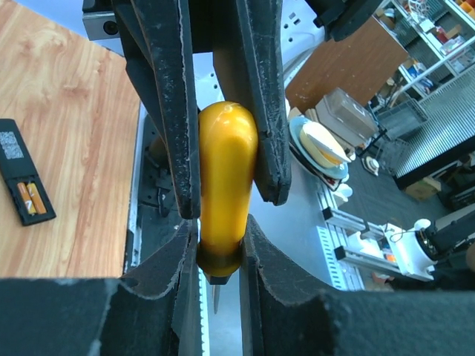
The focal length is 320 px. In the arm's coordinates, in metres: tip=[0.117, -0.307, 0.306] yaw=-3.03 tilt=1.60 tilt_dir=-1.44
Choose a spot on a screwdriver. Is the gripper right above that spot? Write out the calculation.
Screwdriver: at (229, 137)
Going straight down, the gripper lands at: (62, 350)
Gap right in the picture ≈ -0.038 m (measured in the arm's xy plane; from this camera angle, the point appears right of the landing spot)
Gap up in the picture ≈ -0.026 m (measured in the arm's xy plane; from this camera angle, the point appears above the landing spot)
Picture right, in the arm's axes = (cos(yaw), sin(yaw)) = (cos(-3.03), sin(-3.03)) = (-0.994, -0.111)
Picture up, in the arm's axes = (-sin(yaw), cos(yaw)) = (0.111, -0.994)
Move = gap right × picture right + gap up × picture up = -0.038 × (-0.994, -0.111) + (-0.026) × (0.111, -0.994) = (0.035, 0.030) m
Goal = tip + move = (0.117, -0.307) + (0.035, 0.030) = (0.152, -0.277) m
Length of the move = √(0.035² + 0.030²) = 0.046 m
Lined up (within 0.02 m)? 0.046 ≥ 0.02, so no
